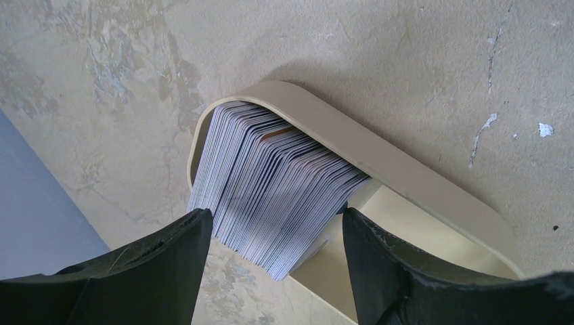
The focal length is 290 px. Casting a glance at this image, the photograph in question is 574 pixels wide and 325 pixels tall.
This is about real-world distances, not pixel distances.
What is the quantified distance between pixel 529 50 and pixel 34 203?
0.520 meters

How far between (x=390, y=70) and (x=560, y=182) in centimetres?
9.6

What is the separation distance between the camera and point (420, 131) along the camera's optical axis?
0.153 meters

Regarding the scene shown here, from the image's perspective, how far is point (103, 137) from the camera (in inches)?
10.95

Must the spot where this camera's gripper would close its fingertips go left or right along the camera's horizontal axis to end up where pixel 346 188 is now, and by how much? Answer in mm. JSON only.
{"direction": "right", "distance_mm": 31}

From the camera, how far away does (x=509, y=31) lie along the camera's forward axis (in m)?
0.119

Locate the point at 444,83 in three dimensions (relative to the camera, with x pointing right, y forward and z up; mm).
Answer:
(73, 137, 39)

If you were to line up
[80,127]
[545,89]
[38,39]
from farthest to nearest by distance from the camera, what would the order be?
[80,127] → [38,39] → [545,89]

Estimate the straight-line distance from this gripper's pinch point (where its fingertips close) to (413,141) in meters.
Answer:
0.083

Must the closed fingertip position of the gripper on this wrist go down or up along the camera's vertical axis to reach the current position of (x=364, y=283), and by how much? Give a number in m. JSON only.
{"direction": "down", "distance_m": 0.018}

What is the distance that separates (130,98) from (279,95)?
0.156 meters

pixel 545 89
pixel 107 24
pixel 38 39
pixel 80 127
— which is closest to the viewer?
pixel 545 89

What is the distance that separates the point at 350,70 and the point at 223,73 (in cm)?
8.3

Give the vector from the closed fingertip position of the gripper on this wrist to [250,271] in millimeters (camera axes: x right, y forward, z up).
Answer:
(-32, 134, -78)

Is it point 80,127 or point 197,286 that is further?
point 80,127

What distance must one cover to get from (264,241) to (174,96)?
129 millimetres

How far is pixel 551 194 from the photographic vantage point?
0.462 ft

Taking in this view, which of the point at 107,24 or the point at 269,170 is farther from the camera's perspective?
the point at 107,24

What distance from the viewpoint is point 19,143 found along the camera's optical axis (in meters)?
0.364

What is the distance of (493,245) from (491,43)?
0.085 meters

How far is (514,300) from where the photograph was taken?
4.1cm

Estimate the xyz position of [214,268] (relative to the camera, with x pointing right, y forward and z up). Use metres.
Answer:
(-0.082, 0.309, -0.110)

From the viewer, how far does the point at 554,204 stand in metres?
0.142

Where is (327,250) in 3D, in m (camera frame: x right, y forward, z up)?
(0.027, 0.212, -0.062)

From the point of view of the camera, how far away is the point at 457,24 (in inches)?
4.91

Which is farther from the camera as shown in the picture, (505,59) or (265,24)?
(265,24)

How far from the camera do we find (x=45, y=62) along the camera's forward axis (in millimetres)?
261
